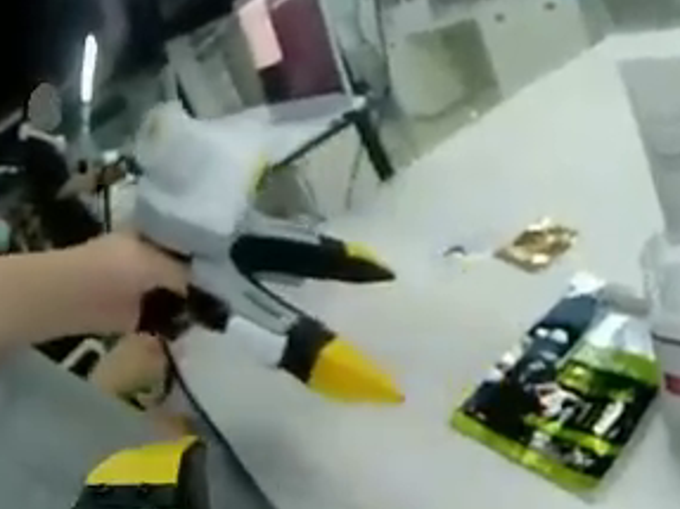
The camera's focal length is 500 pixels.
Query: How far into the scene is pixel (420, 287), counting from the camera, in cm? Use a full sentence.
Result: In camera coordinates, pixel (420, 287) has a depth of 47.7cm.
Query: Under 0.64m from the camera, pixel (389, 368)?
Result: Yep.
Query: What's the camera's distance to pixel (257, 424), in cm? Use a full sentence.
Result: From where the picture was taken, pixel (257, 424) is about 42.1cm away.
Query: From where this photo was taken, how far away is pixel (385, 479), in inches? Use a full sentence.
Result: Relative to the camera, pixel (385, 479) sits at a depth of 12.0in.
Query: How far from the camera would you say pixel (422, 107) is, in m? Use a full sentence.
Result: The depth of pixel (422, 107) is 3.519m.
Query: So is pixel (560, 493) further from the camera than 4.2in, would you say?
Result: Yep.
